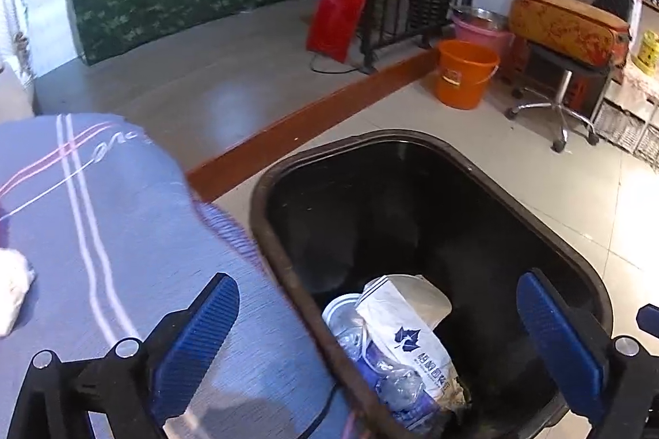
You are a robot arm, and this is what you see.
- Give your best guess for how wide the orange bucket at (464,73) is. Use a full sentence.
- For the orange bucket at (464,73), the width is 9.6 in.
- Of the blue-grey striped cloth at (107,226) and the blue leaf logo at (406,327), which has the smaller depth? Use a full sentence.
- Of the blue leaf logo at (406,327) and the blue-grey striped cloth at (107,226), the one nearer the lens is the blue-grey striped cloth.
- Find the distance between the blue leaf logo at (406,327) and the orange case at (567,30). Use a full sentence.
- A string stretched from the blue leaf logo at (406,327) to the orange case at (567,30) would measure 51.2 in.
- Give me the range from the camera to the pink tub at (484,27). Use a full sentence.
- In this image, the depth of the pink tub at (484,27) is roughly 66.0 in.
